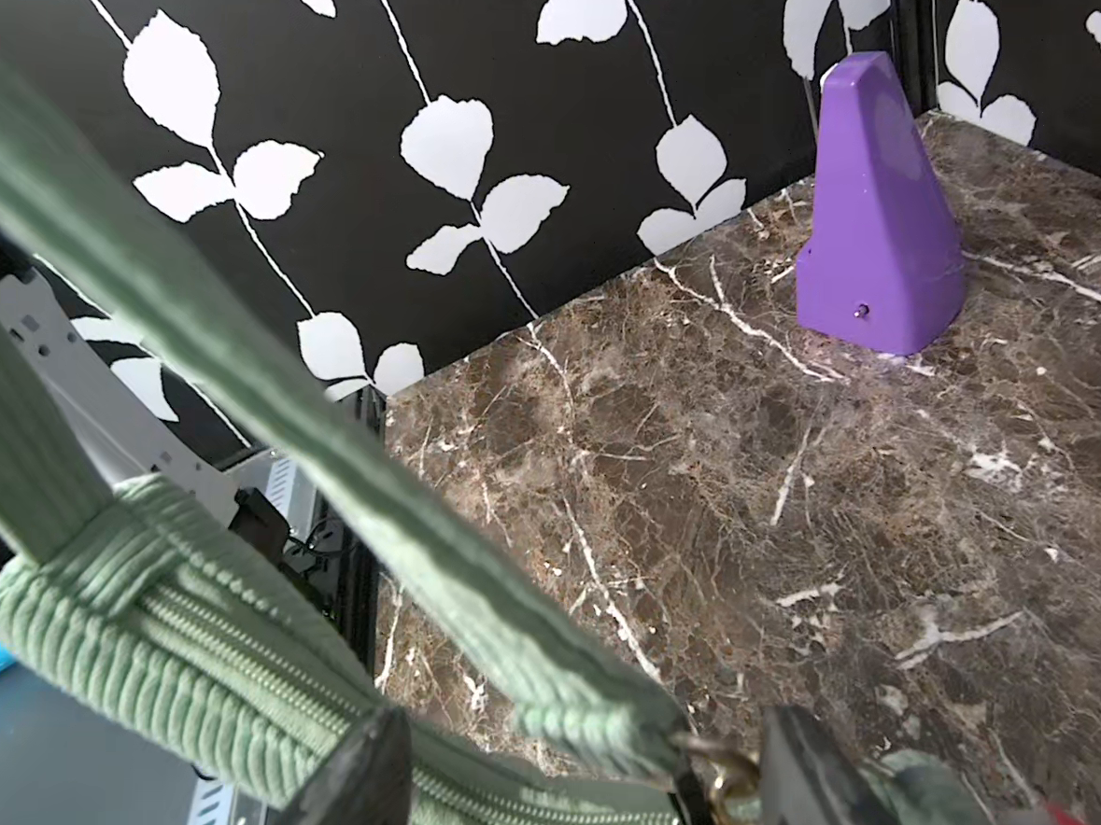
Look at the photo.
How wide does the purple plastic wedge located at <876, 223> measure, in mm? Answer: Best guess: 103mm.
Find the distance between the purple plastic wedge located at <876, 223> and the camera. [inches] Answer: Roughly 17.3in.
